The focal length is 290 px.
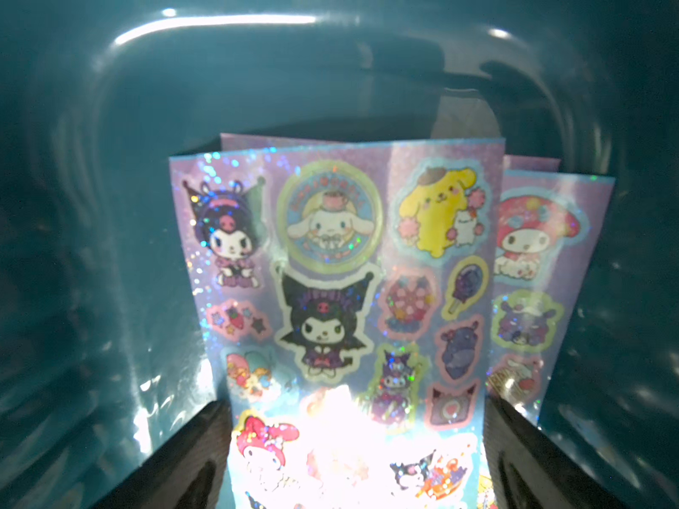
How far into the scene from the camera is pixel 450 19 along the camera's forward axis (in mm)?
70

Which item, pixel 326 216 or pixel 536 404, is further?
pixel 536 404

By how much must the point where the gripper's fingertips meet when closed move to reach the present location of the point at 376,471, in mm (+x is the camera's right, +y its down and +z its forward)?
(8, 18, 1)

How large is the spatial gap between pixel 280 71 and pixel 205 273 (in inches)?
2.11

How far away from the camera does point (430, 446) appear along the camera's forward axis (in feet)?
0.309

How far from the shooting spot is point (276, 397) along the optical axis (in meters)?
0.091

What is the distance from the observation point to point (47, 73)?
0.230 feet

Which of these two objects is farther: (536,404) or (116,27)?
(536,404)

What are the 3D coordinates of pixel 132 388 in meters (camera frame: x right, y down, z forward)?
(-0.071, 0.043, 0.102)

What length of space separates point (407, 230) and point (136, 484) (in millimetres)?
84

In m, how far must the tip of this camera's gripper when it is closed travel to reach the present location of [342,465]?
0.016

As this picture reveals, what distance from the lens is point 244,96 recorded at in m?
0.074

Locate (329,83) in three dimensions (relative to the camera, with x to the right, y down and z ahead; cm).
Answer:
(-0.2, -4.1, 7.3)

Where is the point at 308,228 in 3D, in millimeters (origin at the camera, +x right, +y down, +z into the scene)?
(-8, -6, 75)

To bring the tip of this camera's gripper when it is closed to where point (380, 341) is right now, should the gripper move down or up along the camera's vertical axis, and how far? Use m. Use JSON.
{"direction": "up", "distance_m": 0.026}

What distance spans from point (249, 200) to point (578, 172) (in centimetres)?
9.2

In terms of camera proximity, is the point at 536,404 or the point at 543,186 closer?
the point at 543,186

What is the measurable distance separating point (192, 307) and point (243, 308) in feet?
0.071

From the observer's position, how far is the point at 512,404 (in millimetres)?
98

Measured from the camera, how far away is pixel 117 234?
0.087 metres

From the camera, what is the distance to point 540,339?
92 millimetres

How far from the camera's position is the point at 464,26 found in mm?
70

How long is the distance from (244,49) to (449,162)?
0.057m

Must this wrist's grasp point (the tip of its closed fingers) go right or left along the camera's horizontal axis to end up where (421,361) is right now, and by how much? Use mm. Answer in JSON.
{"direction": "right", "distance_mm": 21}

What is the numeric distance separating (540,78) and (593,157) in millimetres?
26
